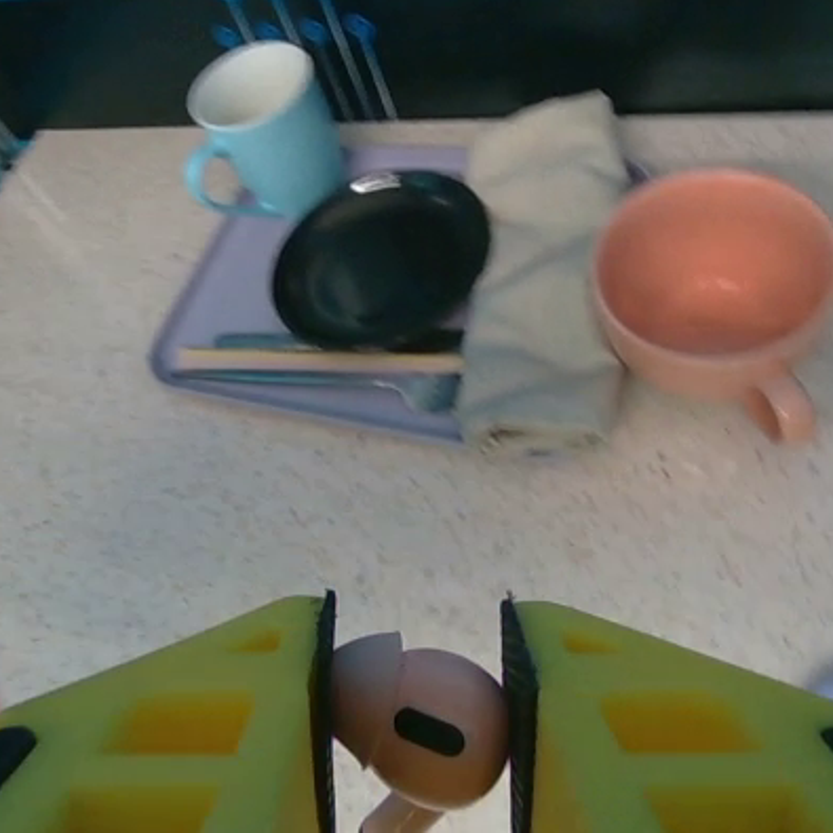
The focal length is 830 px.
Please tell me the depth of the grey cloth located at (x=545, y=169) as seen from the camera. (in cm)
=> 52.2 centimeters
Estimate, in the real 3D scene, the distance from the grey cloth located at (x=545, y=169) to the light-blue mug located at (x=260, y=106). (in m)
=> 0.201 meters
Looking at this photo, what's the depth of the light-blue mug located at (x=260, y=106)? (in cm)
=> 56.8 centimeters
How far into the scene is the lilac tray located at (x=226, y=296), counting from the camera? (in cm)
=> 57.8 centimeters
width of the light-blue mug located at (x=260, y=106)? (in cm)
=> 8.9 centimeters
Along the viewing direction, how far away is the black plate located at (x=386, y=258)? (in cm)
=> 54.2 centimeters
